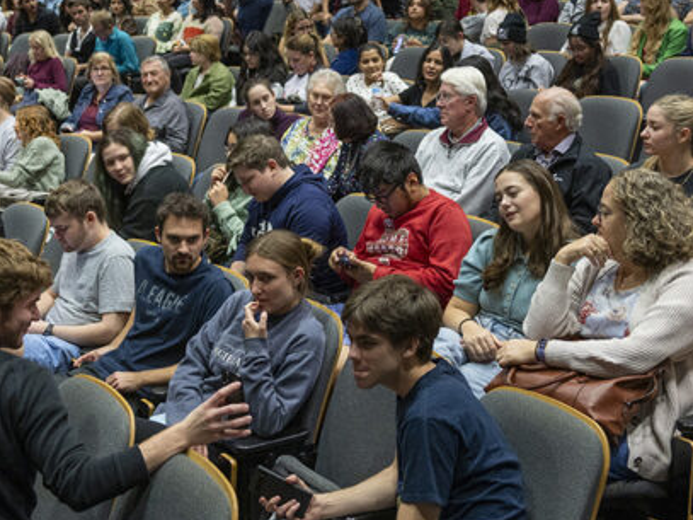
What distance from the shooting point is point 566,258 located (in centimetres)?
281

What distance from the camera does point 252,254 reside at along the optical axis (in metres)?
2.75

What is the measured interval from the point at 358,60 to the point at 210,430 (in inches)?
186

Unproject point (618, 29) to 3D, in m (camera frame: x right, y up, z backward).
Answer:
(1.59, 1.36, -6.28)

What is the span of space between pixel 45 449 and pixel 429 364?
78 centimetres

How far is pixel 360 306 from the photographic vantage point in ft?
7.05

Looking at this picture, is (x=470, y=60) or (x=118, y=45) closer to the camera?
(x=470, y=60)

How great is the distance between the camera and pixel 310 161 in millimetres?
4866

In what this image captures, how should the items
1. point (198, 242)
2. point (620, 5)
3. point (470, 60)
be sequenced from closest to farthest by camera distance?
1. point (198, 242)
2. point (470, 60)
3. point (620, 5)

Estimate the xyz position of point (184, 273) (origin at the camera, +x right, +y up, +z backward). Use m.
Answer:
(-0.50, -0.04, -3.25)

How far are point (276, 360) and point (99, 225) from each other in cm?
111

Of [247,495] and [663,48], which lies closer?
[247,495]

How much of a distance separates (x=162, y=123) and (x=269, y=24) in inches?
127

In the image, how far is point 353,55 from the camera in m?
6.69

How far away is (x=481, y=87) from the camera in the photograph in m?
4.01

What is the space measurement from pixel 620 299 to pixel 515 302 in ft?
1.50

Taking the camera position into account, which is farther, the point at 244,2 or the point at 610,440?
the point at 244,2

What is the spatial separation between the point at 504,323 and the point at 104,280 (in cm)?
135

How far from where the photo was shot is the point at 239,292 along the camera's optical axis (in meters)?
3.02

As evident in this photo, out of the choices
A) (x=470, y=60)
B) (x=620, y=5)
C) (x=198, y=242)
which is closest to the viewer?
(x=198, y=242)

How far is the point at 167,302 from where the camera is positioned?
327 centimetres

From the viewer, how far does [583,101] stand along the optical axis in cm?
508

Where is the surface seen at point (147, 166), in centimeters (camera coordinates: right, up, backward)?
(-89, 42, -467)
